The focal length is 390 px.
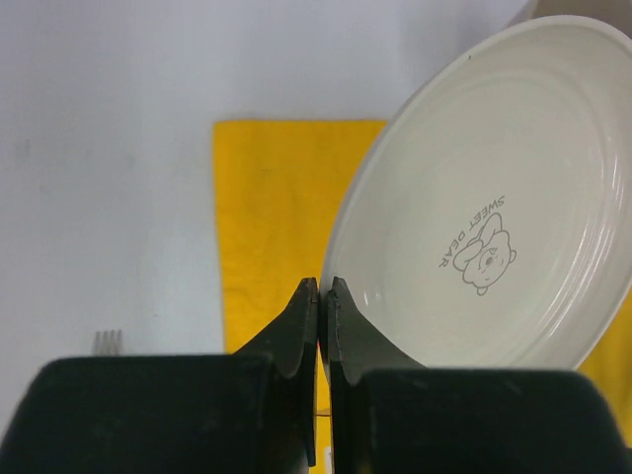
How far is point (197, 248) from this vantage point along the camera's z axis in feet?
1.184

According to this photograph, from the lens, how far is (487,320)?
20.2cm

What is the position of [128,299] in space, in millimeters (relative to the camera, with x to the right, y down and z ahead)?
(-179, 58, 358)

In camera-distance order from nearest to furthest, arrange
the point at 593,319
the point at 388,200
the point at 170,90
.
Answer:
the point at 388,200 < the point at 593,319 < the point at 170,90

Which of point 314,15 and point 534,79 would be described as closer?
point 534,79

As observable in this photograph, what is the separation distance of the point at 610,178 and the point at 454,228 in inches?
3.72

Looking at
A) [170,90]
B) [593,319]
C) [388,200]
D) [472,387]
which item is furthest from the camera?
[170,90]

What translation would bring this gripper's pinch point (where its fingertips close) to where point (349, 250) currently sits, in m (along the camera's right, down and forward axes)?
(0.010, -0.014, 0.000)

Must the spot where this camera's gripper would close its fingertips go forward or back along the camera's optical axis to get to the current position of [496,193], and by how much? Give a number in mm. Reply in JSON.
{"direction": "forward", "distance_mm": 25}

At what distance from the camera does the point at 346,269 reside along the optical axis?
5.93 inches

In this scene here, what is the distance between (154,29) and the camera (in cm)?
34.7

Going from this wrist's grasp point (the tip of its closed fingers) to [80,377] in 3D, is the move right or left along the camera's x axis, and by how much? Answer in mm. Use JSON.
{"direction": "left", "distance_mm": 22}

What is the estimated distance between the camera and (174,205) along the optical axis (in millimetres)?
357

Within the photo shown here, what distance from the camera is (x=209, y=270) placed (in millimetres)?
363

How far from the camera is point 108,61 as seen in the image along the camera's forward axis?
34.4 cm

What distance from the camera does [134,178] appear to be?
352 millimetres

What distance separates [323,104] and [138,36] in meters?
0.178

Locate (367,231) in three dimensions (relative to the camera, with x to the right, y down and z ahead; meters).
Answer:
(0.018, -0.002, 0.152)

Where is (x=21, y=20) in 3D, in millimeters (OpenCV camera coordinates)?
(-262, -190, 334)

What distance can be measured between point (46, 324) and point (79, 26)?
271mm

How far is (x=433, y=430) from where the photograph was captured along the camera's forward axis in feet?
0.099

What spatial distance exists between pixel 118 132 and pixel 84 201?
7.0cm

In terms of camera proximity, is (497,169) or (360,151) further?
(360,151)

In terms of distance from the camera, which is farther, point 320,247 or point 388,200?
point 320,247

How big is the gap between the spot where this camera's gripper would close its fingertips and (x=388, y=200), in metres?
0.043

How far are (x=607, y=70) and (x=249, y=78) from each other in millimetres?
283

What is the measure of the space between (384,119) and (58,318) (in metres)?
0.358
